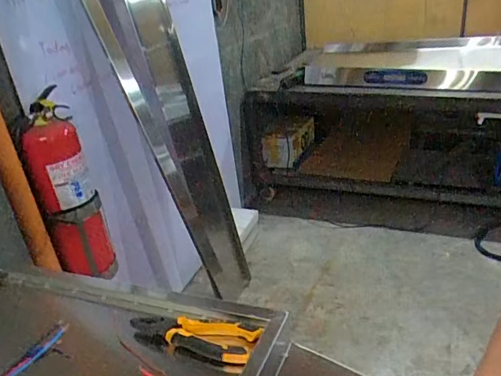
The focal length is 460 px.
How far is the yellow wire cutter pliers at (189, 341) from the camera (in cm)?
56.6
